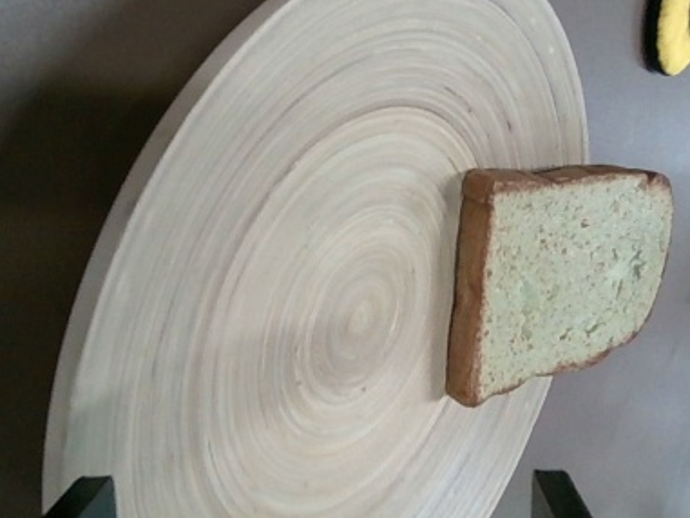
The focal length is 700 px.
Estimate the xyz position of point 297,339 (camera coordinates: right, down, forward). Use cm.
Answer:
(-1.8, 3.0, 26.9)

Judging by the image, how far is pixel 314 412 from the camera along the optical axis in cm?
28.9

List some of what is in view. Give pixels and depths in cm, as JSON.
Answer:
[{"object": "bread", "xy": [565, 278], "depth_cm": 35.3}, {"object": "plate", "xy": [276, 323], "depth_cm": 25.5}]

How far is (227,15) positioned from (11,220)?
89mm

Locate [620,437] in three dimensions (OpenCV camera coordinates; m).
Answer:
(0.296, 0.191, 0.751)

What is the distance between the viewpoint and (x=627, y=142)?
1.733ft

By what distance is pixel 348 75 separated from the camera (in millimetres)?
231

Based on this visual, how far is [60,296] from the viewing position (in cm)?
20.2

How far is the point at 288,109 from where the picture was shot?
0.211 m

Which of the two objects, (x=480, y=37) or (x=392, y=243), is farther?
(x=392, y=243)

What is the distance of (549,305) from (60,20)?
26.2 centimetres

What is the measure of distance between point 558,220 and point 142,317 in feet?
0.726

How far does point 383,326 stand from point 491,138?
10.0 cm

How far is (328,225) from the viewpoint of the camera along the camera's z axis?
26.2 centimetres

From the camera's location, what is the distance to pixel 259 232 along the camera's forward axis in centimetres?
23.1

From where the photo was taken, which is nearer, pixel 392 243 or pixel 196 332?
pixel 196 332

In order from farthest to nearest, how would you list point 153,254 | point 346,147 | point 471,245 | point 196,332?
point 471,245 → point 346,147 → point 196,332 → point 153,254

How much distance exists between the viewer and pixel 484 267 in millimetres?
324
